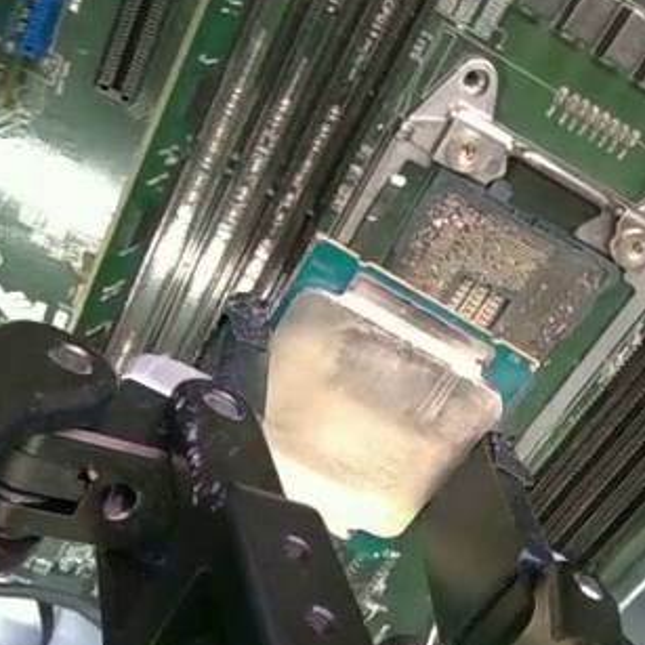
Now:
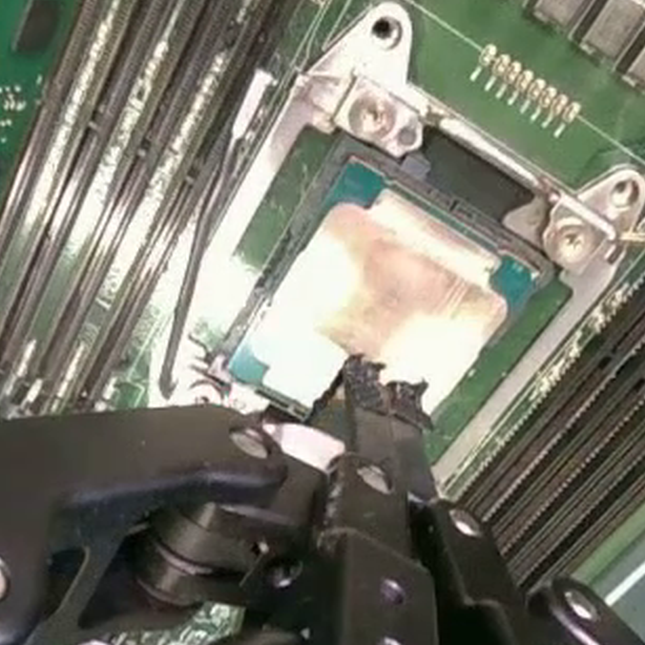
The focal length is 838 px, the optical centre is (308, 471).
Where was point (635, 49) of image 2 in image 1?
out of view
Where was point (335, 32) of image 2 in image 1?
[432, 83]
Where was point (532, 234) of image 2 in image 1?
[600, 243]
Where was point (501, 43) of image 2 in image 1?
[572, 85]
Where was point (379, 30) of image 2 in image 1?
[469, 80]
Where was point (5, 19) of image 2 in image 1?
[178, 97]
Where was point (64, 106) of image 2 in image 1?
[202, 156]
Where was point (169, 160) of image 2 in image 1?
[289, 196]
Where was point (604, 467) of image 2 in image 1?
out of view
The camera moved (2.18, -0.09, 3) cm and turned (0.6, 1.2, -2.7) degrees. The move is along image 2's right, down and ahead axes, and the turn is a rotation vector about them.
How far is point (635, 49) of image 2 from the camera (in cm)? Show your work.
Same point in image 1: out of view, so can't triangulate
Depth by eye ≈ 14.8 cm
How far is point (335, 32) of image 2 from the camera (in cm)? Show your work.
Same point in image 1: (432, 83)
Lens distortion: small
Corrected for the turn = (432, 83) rotated by (-0.6, -1.2, 2.7) degrees = (431, 101)
Disparity in x = 431 − 335 = 96 px
Pixels from centre = 431 − 308 = 123 px
Depth = (focal length × move right − pixels from centre × move ahead) ÷ disparity = (838 × 2.18 − 123 × 3) ÷ 96 = (1826.84 − 369) ÷ 96 = 1457.84 ÷ 96 = 15.2 cm
